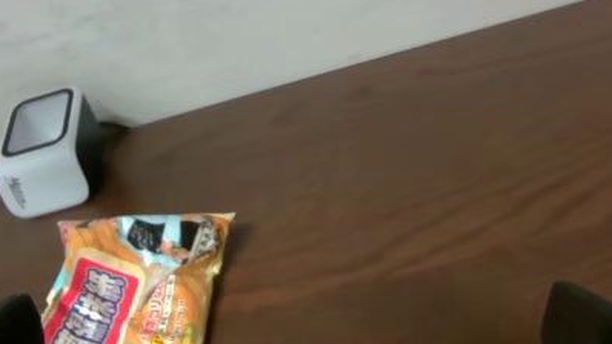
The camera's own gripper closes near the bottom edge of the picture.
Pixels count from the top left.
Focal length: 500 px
**How far is the packet seen at (129, 294) from where the fingertips are? Answer in inches. Just the number.**
9.6

